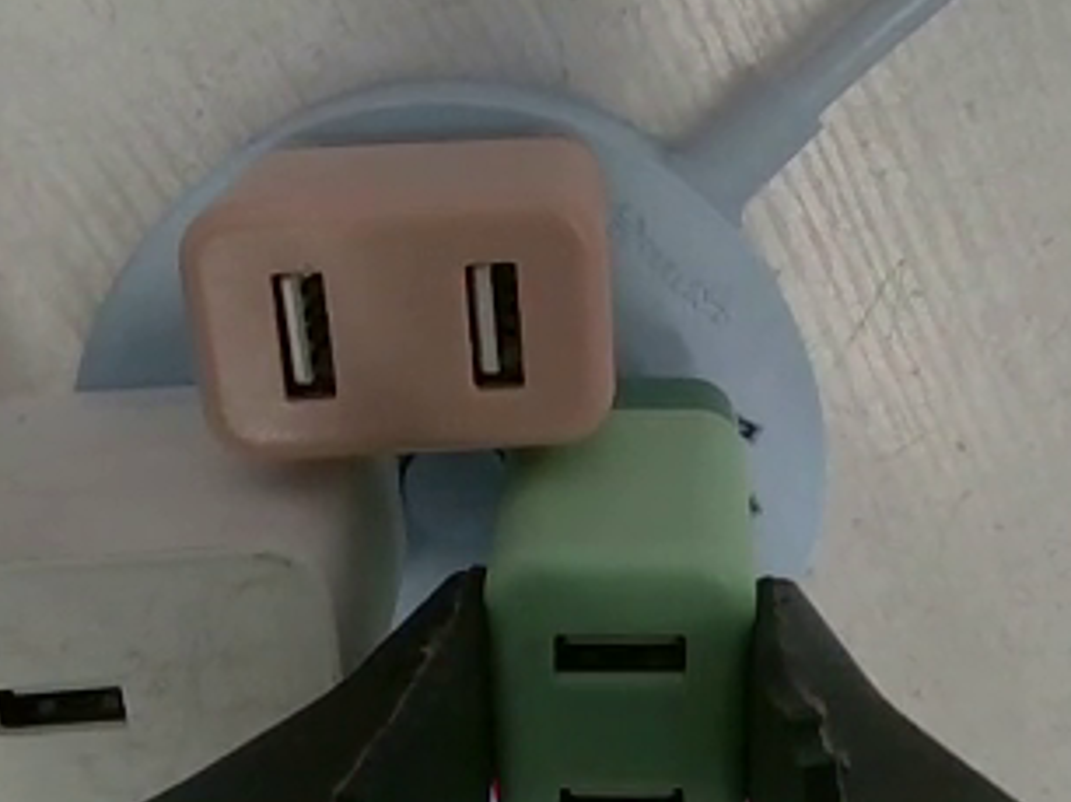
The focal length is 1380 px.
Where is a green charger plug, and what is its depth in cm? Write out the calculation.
Location: (624, 572)
Edges: (495, 632), (750, 632)
Size in pixels = 750 − 495 = 255 px
Real size ≈ 2.4 cm
Distance from the camera = focal length × real size / size in pixels = 1380 × 2.4 / 255 = 13.0 cm
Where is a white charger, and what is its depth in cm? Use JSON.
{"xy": [89, 600], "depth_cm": 12.6}
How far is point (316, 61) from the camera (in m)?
0.193
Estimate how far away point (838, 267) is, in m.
0.209
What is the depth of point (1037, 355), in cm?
21.6
